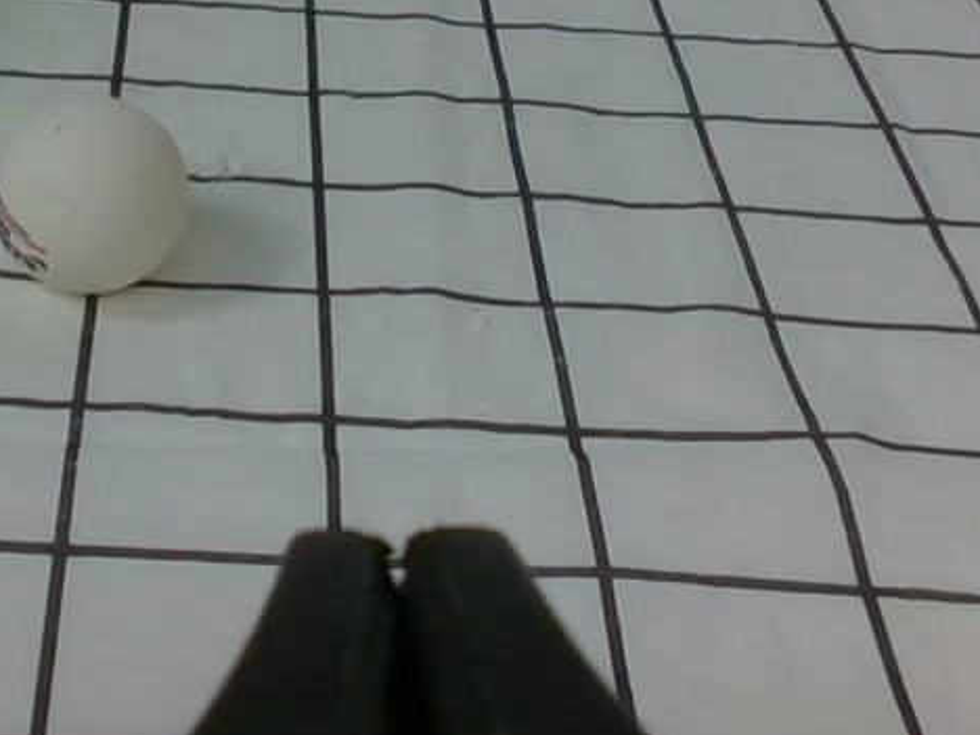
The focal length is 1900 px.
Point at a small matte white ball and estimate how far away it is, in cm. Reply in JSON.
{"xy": [95, 195], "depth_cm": 36.9}
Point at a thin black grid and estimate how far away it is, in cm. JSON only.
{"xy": [589, 484], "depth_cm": 35.6}
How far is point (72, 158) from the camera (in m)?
0.37
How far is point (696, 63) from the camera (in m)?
0.49
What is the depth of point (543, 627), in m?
0.10
